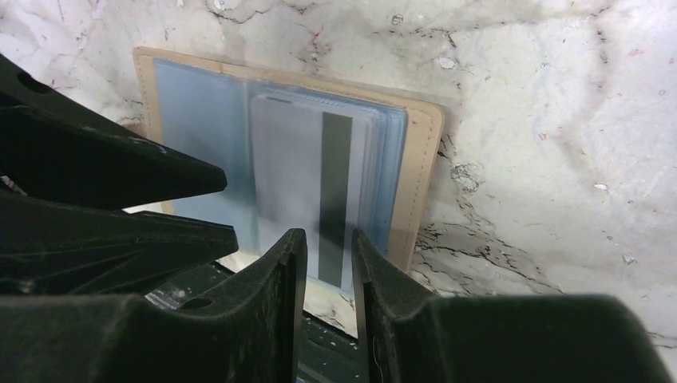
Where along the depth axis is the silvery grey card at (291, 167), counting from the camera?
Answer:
About 15.4 cm
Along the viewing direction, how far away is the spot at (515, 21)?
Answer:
About 10.7 cm
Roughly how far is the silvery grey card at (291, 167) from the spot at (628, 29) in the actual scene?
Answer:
About 12.3 cm
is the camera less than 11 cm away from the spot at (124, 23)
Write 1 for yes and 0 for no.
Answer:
0
